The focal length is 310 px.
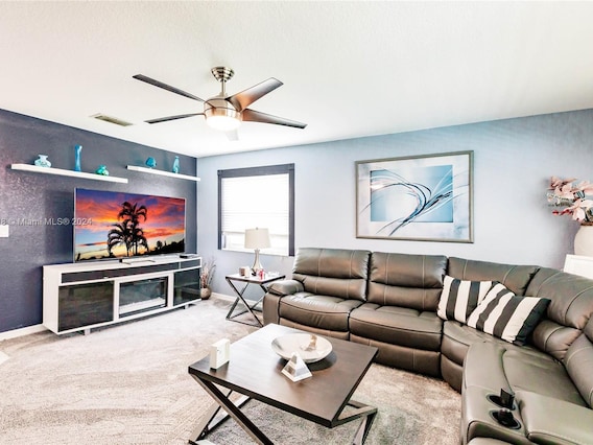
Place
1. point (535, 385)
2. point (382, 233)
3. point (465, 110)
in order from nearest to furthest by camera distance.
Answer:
1. point (535, 385)
2. point (465, 110)
3. point (382, 233)

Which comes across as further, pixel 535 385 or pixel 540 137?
pixel 540 137

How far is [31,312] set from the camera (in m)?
3.57

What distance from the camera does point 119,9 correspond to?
5.58 feet

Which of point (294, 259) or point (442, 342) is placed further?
point (294, 259)

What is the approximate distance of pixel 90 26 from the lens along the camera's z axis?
72.7 inches

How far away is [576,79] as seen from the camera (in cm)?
250

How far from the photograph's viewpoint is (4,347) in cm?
317

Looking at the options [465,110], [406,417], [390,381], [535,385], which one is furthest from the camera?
[465,110]

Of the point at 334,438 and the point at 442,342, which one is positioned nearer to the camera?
the point at 334,438

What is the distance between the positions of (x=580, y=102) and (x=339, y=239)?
2.83 m

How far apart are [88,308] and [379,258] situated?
3431 millimetres

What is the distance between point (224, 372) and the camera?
1816 millimetres

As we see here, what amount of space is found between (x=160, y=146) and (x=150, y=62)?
284 centimetres

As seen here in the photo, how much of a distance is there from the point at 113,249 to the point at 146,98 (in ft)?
7.23

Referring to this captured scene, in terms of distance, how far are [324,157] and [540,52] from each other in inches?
105

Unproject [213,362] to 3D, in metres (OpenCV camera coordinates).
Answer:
(-0.50, 0.84, 1.86)

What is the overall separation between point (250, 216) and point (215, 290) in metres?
1.48

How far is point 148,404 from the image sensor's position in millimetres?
2243

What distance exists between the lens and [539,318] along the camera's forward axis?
7.60 ft

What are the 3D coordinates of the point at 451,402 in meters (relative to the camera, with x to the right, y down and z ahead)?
(1.14, 1.33, 2.32)

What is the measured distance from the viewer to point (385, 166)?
402 cm

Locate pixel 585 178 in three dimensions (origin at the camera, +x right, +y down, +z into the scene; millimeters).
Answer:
(2839, -437, 3114)
